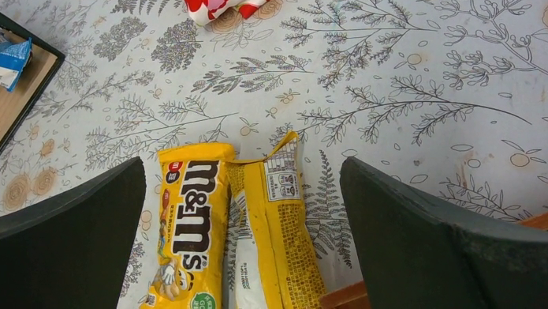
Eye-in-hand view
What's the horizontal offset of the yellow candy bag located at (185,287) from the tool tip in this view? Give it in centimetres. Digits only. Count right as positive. -3.7
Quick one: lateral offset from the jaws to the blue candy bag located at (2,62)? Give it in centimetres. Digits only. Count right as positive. -27.9
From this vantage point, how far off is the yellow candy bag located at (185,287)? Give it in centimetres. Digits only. 22.0
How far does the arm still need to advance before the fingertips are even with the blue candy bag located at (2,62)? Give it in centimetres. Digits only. 22.4
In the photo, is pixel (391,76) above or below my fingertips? above
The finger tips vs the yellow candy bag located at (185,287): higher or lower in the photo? higher
